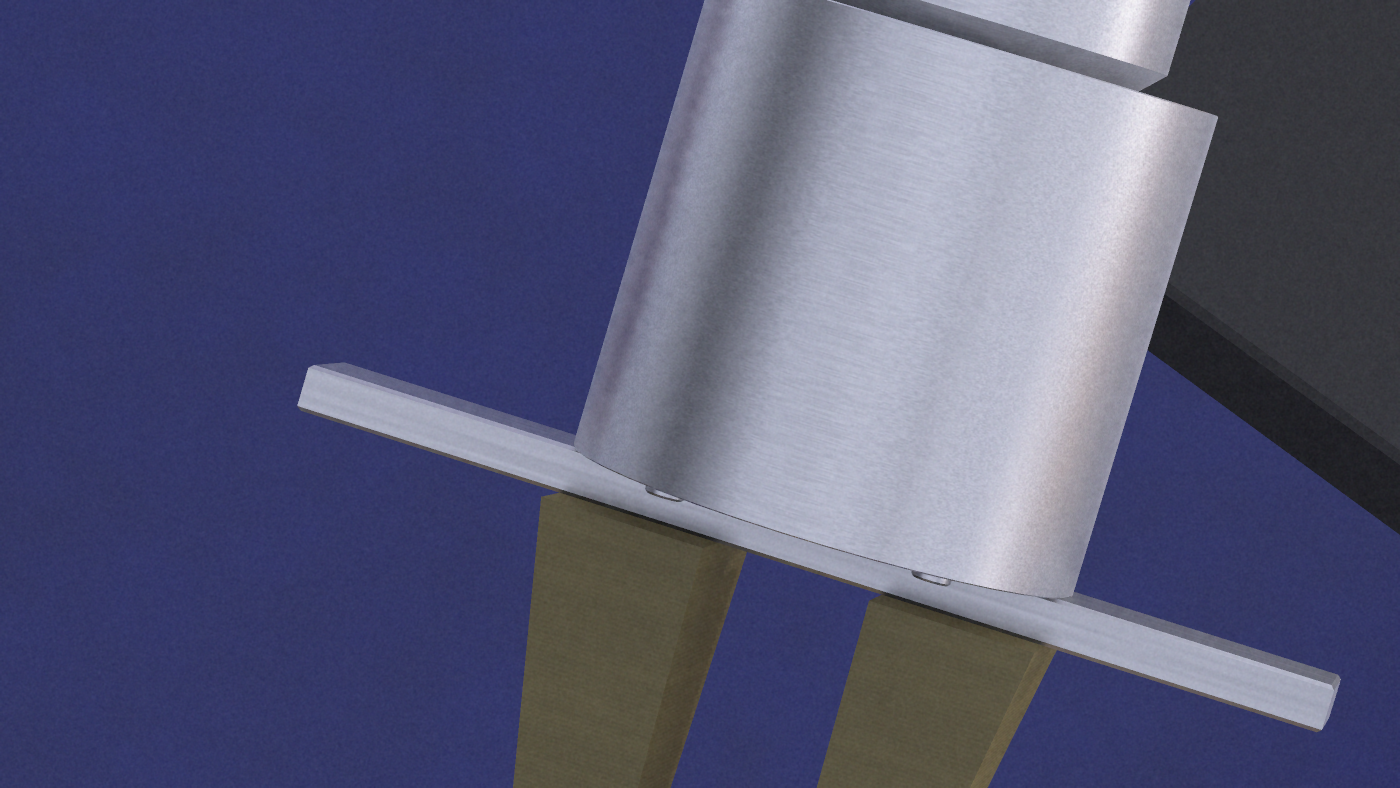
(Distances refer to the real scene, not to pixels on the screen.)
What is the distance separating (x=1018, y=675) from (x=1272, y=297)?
1.922 ft

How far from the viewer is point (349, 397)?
2.013 feet

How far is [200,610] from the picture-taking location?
2106 mm

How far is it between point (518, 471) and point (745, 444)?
0.133 ft

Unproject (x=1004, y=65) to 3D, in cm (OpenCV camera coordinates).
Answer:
(3.6, -3.8, 57.5)

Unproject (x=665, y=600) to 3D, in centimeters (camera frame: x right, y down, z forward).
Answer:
(-0.4, 2.5, 59.8)

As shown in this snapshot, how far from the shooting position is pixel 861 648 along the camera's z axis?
0.593 metres

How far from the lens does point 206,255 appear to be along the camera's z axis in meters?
2.197

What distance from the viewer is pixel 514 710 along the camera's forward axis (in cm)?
209.1

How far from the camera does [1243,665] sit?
0.595 meters

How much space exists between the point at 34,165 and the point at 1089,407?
5.461ft

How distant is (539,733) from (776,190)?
7.5 cm

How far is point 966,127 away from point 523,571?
1558 mm

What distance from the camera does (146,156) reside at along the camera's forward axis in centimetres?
222.2

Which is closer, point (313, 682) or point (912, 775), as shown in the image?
point (912, 775)

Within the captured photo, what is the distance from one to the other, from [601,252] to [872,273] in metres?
1.638

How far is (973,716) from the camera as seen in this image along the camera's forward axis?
1.942 feet

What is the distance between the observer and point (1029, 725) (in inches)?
82.86

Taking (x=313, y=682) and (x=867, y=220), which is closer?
(x=867, y=220)

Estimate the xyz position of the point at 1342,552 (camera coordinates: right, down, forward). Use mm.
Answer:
(282, 70, 2159)
